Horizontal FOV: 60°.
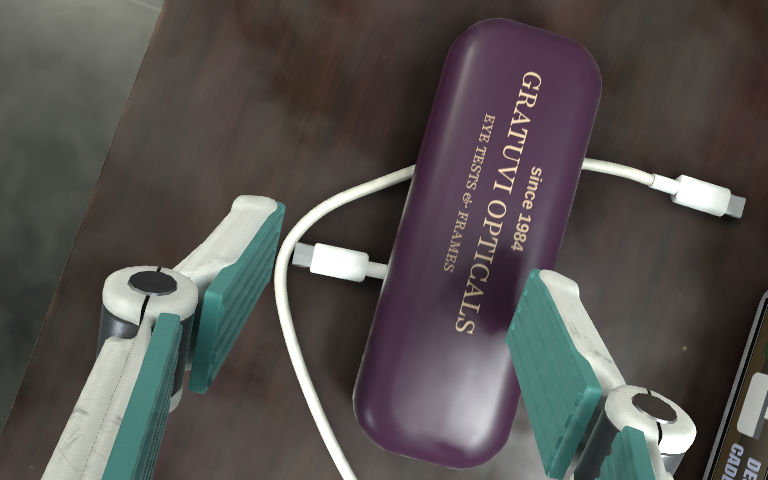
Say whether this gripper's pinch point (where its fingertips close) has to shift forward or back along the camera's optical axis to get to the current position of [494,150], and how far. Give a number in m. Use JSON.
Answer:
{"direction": "forward", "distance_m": 0.036}

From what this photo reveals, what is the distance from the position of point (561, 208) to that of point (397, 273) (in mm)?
56

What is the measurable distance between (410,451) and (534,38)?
13.6cm

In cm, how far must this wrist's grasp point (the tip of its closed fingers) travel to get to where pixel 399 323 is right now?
3.5

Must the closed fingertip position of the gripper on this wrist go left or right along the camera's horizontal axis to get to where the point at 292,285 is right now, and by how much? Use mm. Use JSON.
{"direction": "left", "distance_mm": 36}

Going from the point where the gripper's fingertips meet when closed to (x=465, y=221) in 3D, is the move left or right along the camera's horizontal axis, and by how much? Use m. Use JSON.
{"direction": "right", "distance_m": 0.022}

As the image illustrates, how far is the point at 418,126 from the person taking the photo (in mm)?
242

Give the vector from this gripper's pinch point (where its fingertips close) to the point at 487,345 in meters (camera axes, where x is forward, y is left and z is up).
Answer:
(0.034, -0.029, -0.017)

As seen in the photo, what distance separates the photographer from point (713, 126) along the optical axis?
0.816ft

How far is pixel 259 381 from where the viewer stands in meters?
0.235

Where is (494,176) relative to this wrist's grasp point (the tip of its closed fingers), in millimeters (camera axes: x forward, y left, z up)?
(36, -31, 36)

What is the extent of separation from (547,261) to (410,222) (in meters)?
0.045

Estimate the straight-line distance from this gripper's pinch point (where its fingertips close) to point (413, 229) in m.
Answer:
0.041

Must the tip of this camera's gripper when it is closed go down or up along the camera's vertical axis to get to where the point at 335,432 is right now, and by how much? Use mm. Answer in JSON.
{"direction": "down", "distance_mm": 53}

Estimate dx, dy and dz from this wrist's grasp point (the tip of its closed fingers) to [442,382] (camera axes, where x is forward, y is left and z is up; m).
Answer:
(0.033, -0.015, -0.028)

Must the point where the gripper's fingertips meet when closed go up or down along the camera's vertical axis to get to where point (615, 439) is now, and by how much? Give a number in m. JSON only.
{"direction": "down", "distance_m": 0.021}

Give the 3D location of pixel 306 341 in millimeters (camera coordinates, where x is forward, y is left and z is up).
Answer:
(237, 28, -36)

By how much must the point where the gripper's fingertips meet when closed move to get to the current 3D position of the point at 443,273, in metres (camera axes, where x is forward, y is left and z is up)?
(0.034, -0.015, 0.005)

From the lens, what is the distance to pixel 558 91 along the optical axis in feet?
0.687

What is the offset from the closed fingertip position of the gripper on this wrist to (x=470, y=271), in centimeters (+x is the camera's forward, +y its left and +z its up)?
(3.4, -2.3, 0.6)
